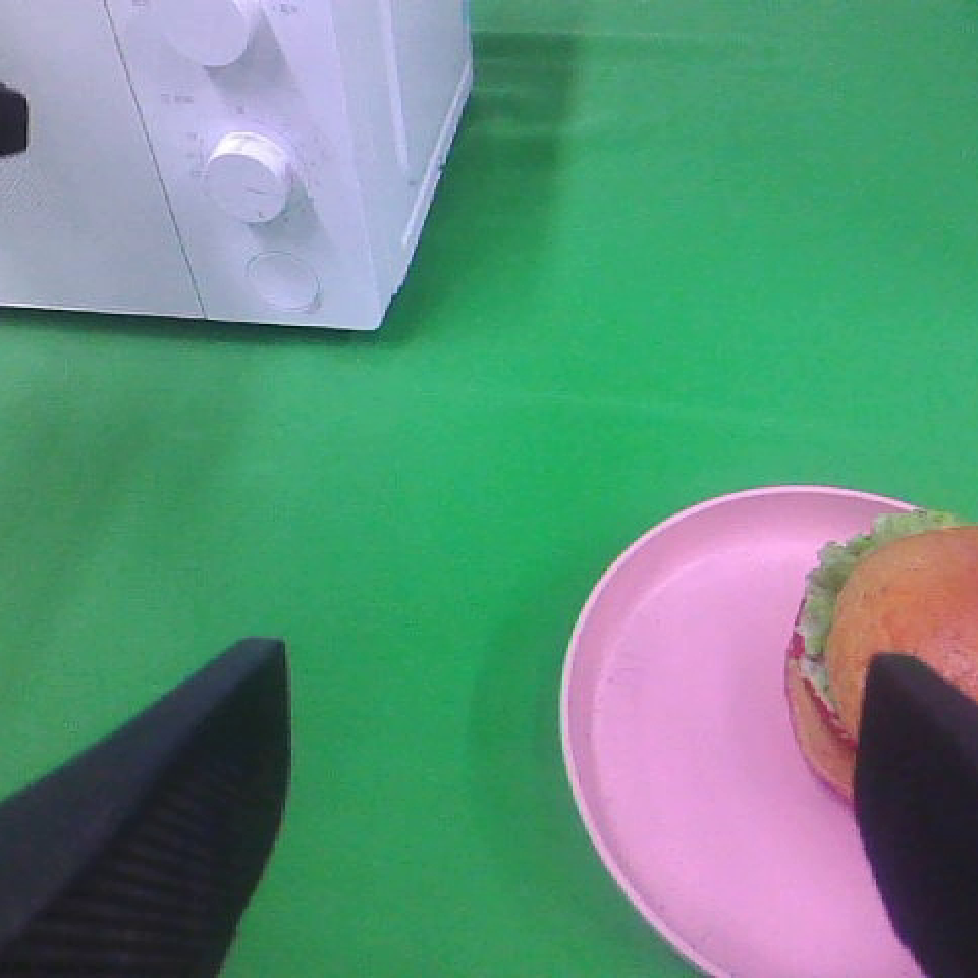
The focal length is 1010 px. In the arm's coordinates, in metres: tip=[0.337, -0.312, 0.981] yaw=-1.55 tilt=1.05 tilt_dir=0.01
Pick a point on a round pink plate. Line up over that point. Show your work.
Round pink plate: at (687, 714)
Spot straight below the gripper: below the picture
Gap right in the picture ≈ 0.049 m
Gap up in the picture ≈ 0.113 m
Picture right, in the arm's axes = (cos(yaw), sin(yaw)) = (cos(-1.55), sin(-1.55)) = (0.021, -1.000)
Picture up, in the arm's axes = (-sin(yaw), cos(yaw)) = (1.000, 0.021)
Move = gap right × picture right + gap up × picture up = 0.049 × (0.021, -1.000) + 0.113 × (1.000, 0.021) = (0.114, -0.047) m
New position = tip + move = (0.337, -0.312) + (0.114, -0.047) = (0.451, -0.359) m
Length of the move = √(0.114² + (-0.047)²) = 0.123 m
Already lined up (within 0.02 m)? 0.123 ≥ 0.02, so no
